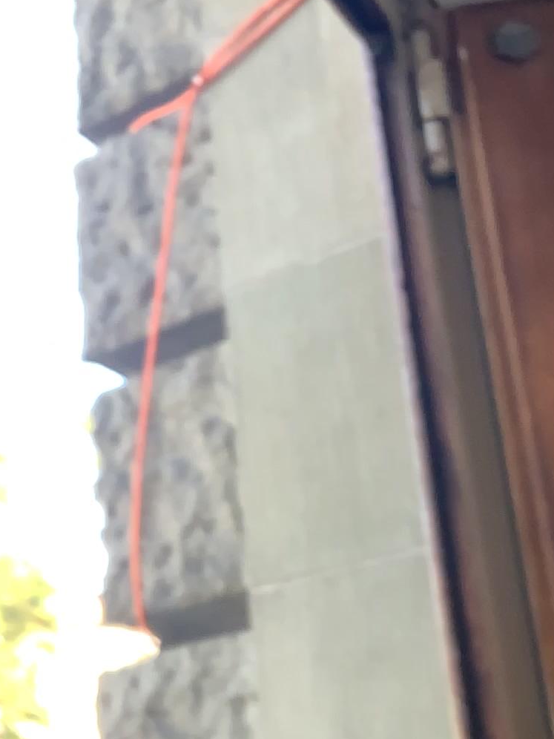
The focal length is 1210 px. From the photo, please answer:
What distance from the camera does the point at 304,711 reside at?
1.68 meters

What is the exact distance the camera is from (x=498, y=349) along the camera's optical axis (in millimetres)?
1475

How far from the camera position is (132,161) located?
7.57 feet

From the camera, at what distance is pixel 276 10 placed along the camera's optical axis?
83.5 inches

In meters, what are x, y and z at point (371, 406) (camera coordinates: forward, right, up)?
(1.77, 0.14, -0.05)

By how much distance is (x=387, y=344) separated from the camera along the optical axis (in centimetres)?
174

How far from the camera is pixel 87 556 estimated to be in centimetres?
211

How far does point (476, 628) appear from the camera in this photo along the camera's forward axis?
141 centimetres

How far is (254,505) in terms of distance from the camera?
1.83 metres

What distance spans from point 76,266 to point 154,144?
276 mm

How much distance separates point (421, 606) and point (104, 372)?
839 mm

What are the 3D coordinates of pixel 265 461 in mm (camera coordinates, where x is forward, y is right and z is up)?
(1843, -18, -141)

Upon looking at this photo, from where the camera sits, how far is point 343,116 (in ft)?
6.40

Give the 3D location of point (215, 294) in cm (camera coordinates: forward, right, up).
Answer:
(209, -11, 13)

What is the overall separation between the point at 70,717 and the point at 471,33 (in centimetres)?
129
